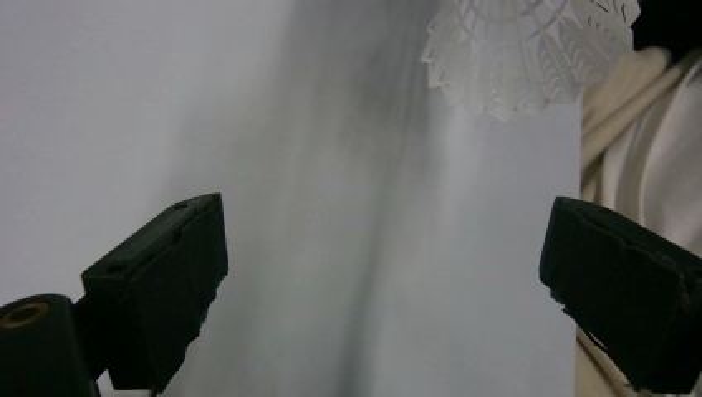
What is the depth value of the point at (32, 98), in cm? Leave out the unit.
21.5
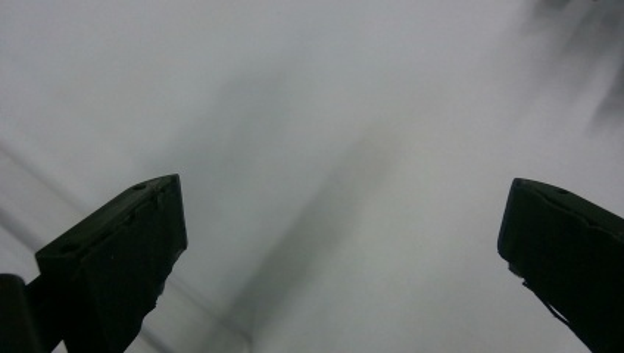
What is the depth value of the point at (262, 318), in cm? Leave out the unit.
19.0
